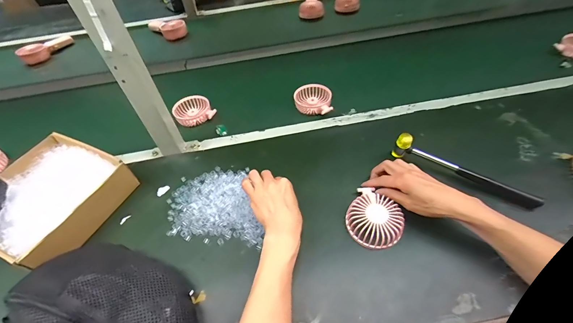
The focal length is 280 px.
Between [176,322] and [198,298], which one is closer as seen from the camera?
[176,322]

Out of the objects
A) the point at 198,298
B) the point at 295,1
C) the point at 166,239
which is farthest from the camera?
the point at 295,1

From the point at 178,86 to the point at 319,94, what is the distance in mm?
480

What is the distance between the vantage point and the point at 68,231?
442mm

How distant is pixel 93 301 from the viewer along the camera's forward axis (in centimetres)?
36.3

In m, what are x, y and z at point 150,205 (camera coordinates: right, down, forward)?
(-0.252, 0.081, 0.524)

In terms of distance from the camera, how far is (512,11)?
915 mm

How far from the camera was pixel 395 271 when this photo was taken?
543 millimetres

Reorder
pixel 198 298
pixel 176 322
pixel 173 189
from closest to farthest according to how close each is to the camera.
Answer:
pixel 176 322, pixel 198 298, pixel 173 189

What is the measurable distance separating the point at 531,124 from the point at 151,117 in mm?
752

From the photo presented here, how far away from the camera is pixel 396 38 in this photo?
87.5 centimetres

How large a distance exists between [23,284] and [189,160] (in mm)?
303

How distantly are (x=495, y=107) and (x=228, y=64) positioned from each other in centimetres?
74.1

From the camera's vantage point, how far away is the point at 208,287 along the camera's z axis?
426 mm

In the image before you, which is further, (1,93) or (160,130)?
(1,93)

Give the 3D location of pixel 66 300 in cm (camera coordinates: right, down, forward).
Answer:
(-28.1, 17.6, 36.1)

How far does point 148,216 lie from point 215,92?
0.577m

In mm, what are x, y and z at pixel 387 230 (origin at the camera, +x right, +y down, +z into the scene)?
(154, 105, 433)

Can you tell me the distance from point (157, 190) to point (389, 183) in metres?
0.426

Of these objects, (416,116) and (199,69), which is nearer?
(416,116)

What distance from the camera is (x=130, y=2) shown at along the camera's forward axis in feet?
6.160

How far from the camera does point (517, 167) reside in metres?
0.512

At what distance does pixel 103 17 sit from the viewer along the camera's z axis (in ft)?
1.310
